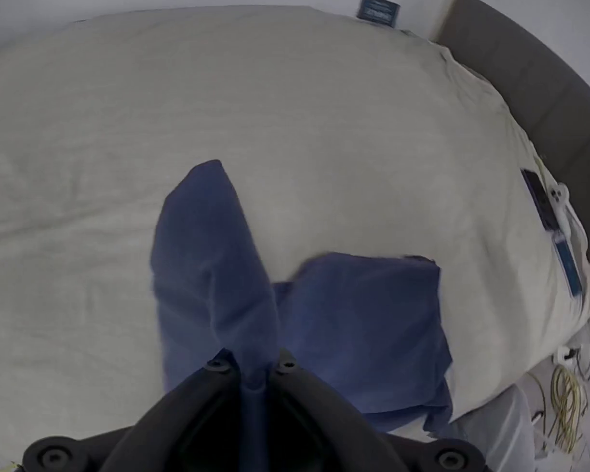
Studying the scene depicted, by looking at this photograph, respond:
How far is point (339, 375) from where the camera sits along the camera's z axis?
0.723 feet

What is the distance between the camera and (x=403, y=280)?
27.3 centimetres

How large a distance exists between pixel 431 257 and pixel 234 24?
0.722m

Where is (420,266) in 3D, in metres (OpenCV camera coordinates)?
(0.139, 0.034, 0.285)

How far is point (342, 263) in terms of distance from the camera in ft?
0.918

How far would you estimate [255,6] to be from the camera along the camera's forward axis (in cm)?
71.9

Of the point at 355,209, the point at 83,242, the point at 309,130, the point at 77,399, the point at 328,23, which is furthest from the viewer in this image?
the point at 328,23

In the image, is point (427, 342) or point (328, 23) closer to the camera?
point (427, 342)

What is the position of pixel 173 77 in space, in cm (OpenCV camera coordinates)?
(-20.8, -28.5, 40.0)

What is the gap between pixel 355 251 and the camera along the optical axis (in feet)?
1.046

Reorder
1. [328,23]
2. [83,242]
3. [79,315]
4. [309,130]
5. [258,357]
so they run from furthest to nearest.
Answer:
1. [328,23]
2. [309,130]
3. [83,242]
4. [79,315]
5. [258,357]

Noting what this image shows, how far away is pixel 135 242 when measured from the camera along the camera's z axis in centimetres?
25.6

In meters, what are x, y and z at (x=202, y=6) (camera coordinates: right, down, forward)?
(-0.306, -0.851, 0.727)

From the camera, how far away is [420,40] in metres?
0.852

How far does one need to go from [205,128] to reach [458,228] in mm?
408

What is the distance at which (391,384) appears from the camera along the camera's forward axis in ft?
0.740

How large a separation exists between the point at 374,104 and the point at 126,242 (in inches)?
19.01

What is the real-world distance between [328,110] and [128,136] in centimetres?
32.2

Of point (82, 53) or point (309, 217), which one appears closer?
point (309, 217)

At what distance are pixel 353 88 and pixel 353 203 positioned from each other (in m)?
0.294

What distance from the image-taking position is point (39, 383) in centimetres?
16.0

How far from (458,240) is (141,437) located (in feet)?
1.419

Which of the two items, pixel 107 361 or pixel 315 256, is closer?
pixel 107 361
